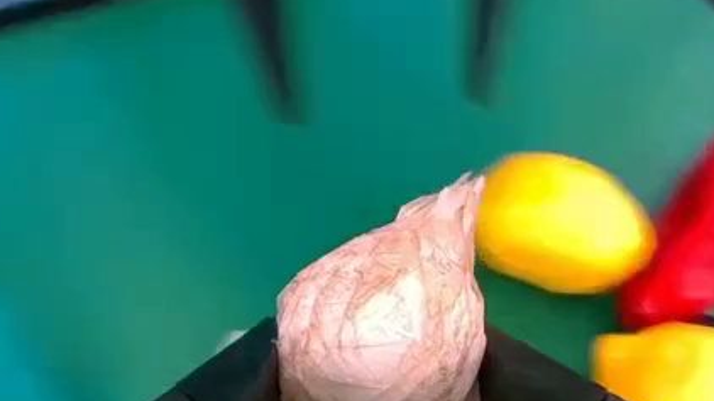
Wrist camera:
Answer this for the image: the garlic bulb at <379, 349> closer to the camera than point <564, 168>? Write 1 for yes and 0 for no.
1
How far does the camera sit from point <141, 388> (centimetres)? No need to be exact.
approx. 21 cm
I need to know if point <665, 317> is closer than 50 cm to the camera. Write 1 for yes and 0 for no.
1
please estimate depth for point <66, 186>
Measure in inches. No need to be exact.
approx. 11 in
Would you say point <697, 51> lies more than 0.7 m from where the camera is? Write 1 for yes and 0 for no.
0
